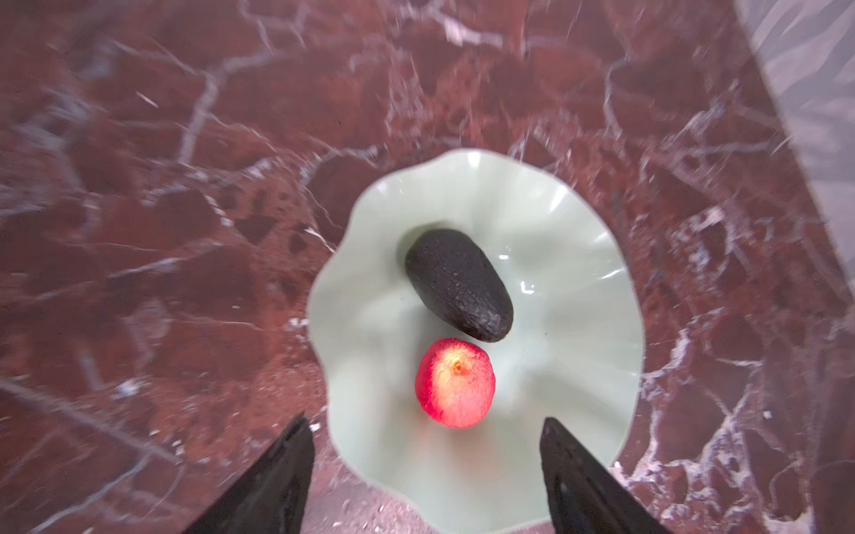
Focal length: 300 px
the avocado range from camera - 0.202m
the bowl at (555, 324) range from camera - 0.252m
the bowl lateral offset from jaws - right: 0.111m
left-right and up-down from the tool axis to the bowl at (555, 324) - right: 0.111m; down: 0.066m
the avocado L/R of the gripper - right
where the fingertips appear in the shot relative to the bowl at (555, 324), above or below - below
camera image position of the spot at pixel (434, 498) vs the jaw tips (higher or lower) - lower
